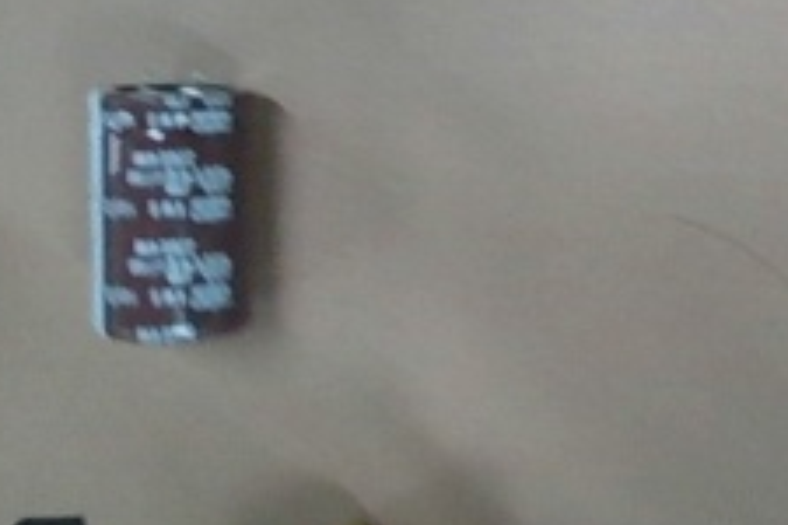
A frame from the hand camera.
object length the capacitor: 4.8 centimetres.
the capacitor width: 2.7 centimetres.
